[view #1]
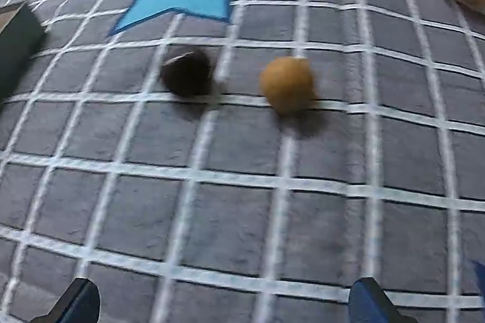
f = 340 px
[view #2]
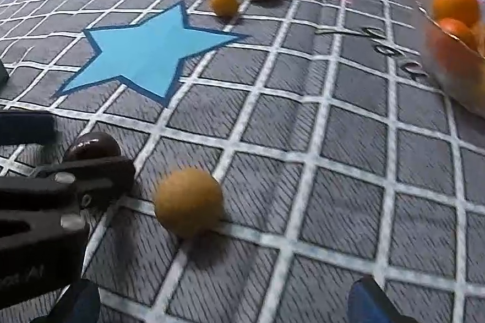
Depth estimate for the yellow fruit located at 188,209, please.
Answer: The depth is 12.1 cm.
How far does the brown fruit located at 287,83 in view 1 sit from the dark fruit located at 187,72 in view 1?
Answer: Looks like 4.8 cm.
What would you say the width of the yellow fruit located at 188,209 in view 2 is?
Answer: I'd estimate 2.7 cm.
